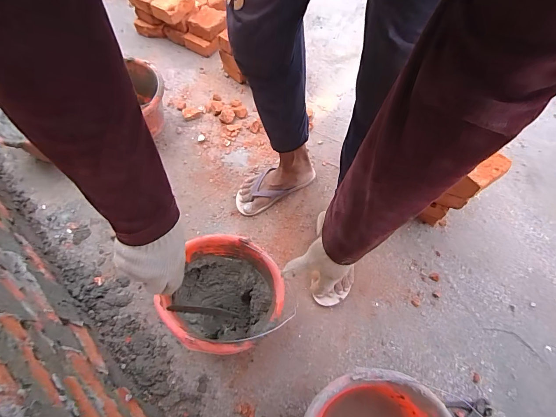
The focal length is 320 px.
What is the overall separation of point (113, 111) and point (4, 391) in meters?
0.32

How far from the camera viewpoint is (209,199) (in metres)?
0.91

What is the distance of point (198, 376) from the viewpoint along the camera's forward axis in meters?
0.69

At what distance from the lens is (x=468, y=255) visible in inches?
33.32

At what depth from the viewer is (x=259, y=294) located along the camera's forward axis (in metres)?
0.68

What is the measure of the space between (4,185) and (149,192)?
0.85 m

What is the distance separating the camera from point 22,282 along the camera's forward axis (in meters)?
0.59

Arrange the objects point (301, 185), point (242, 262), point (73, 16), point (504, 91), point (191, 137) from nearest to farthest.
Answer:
1. point (504, 91)
2. point (73, 16)
3. point (242, 262)
4. point (301, 185)
5. point (191, 137)

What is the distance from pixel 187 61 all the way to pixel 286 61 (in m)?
0.78

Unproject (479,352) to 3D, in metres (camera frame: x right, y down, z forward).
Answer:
(0.460, 0.330, 0.722)

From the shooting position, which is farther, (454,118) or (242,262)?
(242,262)

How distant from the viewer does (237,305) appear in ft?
2.36

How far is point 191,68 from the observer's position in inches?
46.27

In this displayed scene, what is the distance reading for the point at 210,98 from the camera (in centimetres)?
109.8

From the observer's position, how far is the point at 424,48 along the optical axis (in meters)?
0.26

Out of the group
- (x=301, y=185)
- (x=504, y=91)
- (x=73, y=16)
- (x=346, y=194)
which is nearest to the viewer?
(x=504, y=91)

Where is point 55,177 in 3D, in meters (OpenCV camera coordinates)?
(-0.666, -0.092, 0.946)

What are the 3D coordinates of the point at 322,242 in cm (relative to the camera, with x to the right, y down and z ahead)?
(6.4, 4.7, 44.8)

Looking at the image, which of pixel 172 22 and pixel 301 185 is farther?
pixel 172 22

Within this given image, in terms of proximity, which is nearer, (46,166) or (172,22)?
(46,166)

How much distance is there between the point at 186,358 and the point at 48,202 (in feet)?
1.96

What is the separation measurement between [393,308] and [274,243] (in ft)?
1.10

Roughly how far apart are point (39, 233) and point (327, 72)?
106.4 cm
